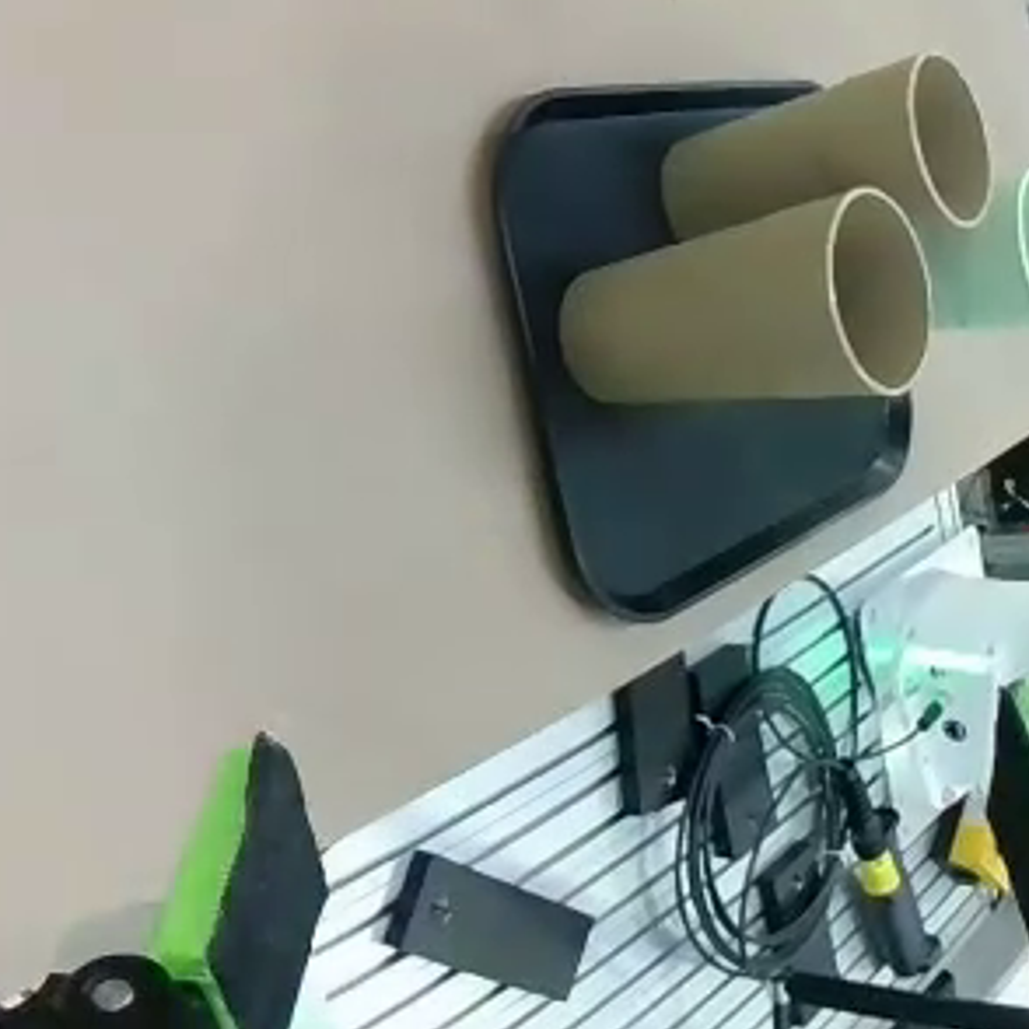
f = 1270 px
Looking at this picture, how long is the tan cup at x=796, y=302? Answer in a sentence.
I'd put the tan cup at x=796, y=302 at 6.7 in.
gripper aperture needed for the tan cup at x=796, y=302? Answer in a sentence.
That'd be about 2.9 in.
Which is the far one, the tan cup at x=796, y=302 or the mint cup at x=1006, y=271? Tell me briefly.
Farther: the mint cup
